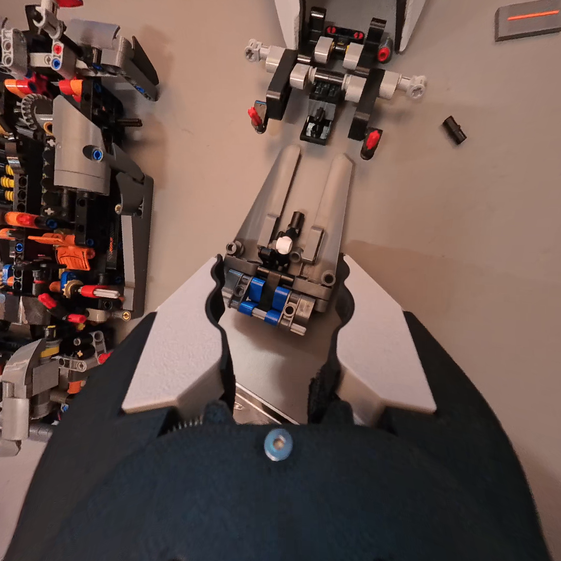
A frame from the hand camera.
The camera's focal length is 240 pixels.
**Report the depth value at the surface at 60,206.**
About 14.5 cm from the camera.

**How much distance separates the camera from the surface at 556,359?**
Its depth is about 13.7 cm.

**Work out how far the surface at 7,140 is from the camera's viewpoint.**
Roughly 14.4 cm from the viewpoint.

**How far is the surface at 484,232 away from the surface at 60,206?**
Best guess: 25.7 cm.

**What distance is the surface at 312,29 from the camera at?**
Roughly 13.8 cm.

